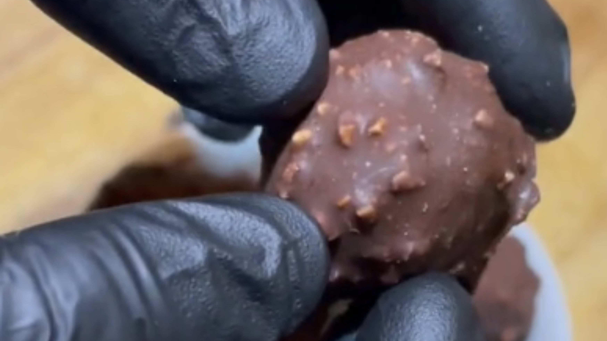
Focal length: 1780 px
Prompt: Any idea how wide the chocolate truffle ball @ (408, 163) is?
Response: 3.1 centimeters.

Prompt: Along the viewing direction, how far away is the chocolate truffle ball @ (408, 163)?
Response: 20.0 centimeters.

